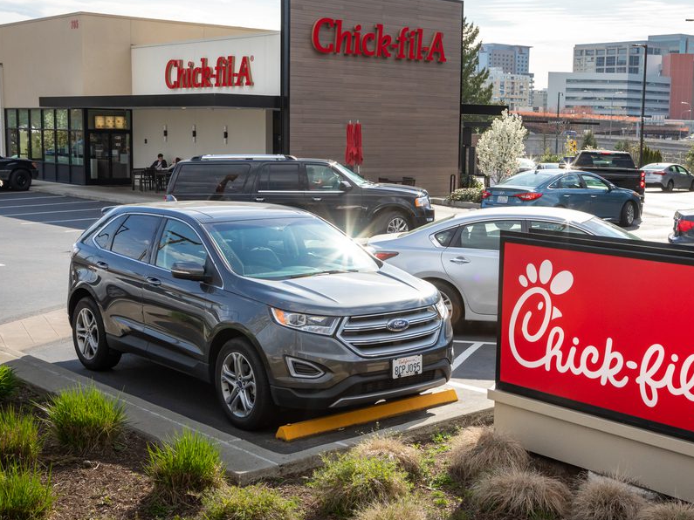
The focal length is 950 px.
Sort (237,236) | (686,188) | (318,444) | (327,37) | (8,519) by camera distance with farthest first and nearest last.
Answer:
(686,188)
(327,37)
(237,236)
(318,444)
(8,519)

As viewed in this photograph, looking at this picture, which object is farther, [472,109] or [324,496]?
[472,109]

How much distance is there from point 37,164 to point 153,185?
978cm

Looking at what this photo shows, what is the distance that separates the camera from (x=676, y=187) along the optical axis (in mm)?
44604

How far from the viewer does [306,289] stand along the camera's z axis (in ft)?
24.5

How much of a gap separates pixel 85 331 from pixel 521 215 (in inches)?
197

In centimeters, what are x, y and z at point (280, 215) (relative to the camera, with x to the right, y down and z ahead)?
(-61, -40, 875)

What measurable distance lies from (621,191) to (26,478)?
20.8 m

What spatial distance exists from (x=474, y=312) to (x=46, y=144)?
110 feet

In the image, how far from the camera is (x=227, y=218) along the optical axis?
8.49m

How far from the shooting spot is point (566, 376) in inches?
243

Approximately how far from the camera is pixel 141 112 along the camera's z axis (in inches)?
1487

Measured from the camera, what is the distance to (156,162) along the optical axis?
34077mm

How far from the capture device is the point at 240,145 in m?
32.7

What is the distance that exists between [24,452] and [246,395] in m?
1.79

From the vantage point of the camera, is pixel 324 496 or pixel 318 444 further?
pixel 318 444

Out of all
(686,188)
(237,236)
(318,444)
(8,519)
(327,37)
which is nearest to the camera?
(8,519)

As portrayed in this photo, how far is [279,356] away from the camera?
7075 mm

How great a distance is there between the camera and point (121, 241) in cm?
920

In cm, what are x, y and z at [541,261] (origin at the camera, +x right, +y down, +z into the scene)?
(132, 1, 633)

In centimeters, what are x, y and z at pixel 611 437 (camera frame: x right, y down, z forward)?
(169, 113, 592)

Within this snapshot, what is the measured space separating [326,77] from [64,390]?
24.2m

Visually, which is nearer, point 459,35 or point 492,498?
point 492,498
